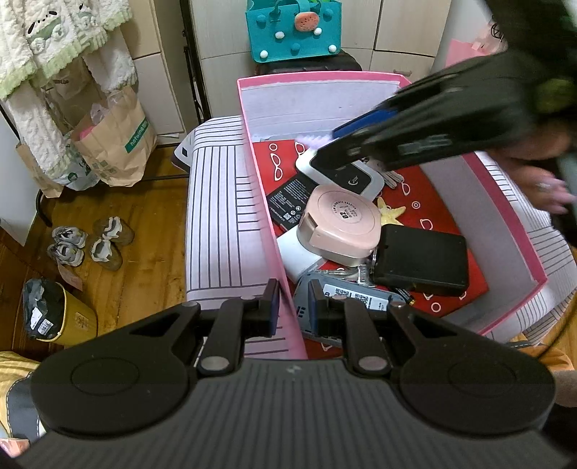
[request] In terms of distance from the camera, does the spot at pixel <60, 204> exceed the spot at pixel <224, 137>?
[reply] yes
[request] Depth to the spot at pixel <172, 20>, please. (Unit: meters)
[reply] Its depth is about 0.831 meters.
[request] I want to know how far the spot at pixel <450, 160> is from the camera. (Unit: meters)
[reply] Looks like 0.245 meters.
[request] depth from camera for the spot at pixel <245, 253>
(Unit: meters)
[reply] Maybe 0.268 meters.
